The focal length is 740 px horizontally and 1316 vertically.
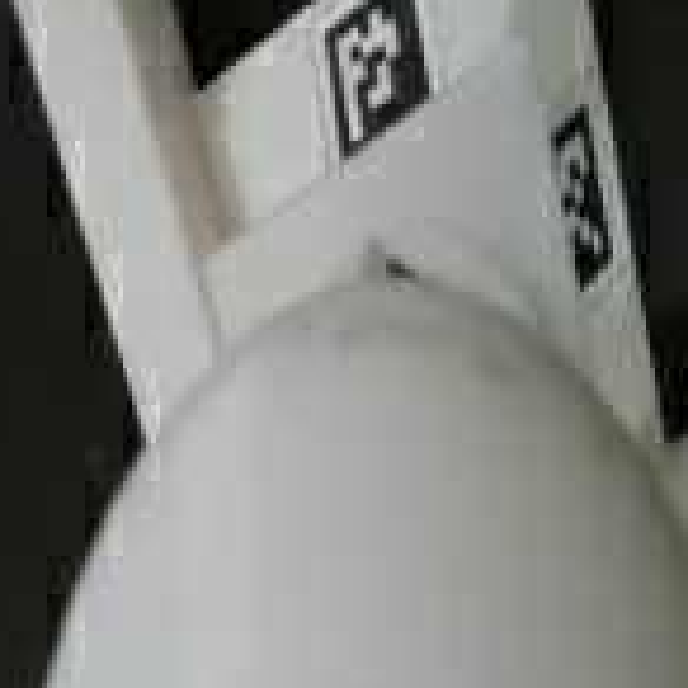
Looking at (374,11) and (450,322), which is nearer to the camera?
(450,322)

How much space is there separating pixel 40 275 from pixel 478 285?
13.4 centimetres

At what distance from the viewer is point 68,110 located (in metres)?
0.153

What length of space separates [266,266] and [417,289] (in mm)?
65

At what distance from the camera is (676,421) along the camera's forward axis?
0.179m

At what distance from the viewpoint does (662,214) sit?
0.562 feet

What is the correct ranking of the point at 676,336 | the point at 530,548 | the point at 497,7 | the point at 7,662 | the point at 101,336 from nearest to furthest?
1. the point at 530,548
2. the point at 497,7
3. the point at 676,336
4. the point at 101,336
5. the point at 7,662

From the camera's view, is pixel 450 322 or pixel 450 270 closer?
pixel 450 322

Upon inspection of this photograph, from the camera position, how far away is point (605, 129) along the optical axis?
0.160 metres

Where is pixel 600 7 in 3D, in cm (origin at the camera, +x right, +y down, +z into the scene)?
(5.7, -4.2, 16.6)

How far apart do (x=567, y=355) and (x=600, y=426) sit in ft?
0.212

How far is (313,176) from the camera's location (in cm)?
16.2

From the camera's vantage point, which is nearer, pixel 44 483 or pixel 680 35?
pixel 680 35

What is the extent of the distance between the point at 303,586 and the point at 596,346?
0.129 metres

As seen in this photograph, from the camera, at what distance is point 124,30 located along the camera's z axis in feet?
0.492

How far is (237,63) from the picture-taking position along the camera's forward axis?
171mm

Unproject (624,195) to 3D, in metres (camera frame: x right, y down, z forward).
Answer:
(0.065, -0.019, 0.172)

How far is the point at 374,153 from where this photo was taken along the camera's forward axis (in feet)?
0.375

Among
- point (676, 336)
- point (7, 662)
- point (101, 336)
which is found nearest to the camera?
point (676, 336)

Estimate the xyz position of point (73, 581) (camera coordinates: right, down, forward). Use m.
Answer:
(-0.077, 0.038, 0.211)

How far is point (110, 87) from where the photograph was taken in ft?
0.497

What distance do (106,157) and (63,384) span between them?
6.0 centimetres

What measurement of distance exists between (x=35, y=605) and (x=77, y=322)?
5.2 cm
